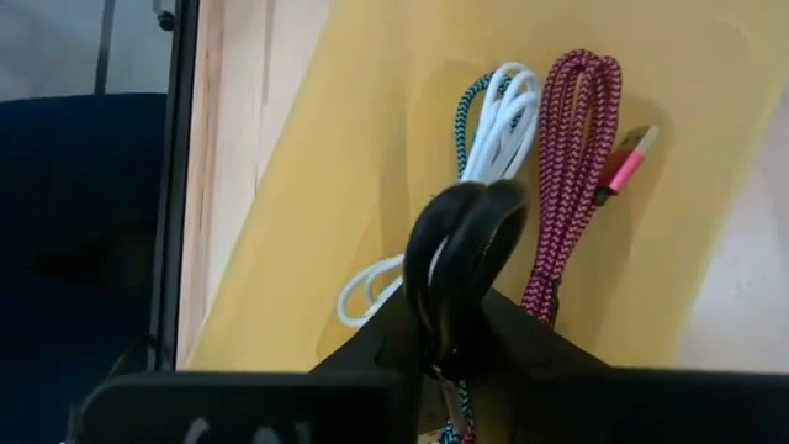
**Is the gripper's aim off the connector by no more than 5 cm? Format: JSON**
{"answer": false}

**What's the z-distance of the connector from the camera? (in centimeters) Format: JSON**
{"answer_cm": 13.3}

